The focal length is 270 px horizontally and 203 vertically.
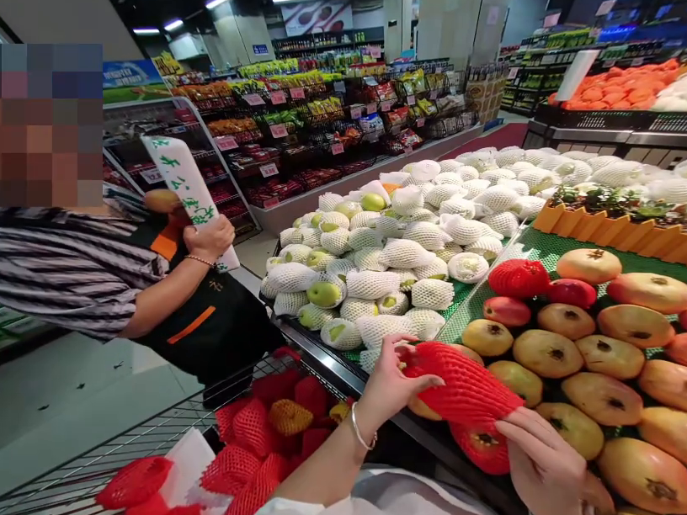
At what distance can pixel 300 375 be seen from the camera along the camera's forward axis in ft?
2.86

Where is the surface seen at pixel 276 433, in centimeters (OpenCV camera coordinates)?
(-17.4, 60.9, 70.7)

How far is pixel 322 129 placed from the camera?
2627 millimetres

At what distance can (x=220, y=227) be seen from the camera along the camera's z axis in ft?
2.15

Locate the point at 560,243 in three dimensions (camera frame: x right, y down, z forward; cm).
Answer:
(54.2, -4.6, 64.1)

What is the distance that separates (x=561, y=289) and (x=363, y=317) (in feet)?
1.28

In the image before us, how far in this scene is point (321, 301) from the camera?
0.60 m

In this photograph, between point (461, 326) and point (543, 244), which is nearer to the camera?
point (461, 326)

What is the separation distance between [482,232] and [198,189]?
699 millimetres

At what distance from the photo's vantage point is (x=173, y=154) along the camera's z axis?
0.55 meters

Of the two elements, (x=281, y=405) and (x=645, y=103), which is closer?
(x=281, y=405)

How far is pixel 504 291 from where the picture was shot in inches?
20.77

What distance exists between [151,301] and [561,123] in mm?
3076

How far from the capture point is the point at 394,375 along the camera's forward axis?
1.049ft

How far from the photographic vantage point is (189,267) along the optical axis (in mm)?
642

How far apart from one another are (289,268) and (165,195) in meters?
0.38

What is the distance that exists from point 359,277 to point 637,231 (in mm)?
594

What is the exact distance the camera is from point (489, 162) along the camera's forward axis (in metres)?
1.01

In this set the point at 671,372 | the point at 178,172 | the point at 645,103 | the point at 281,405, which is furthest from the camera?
the point at 645,103

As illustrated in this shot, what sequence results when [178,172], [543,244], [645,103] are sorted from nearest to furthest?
[178,172] < [543,244] < [645,103]

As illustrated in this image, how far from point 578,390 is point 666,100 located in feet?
8.52

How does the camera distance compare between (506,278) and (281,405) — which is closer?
(506,278)

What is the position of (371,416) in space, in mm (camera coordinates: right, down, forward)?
(33, 242, 306)
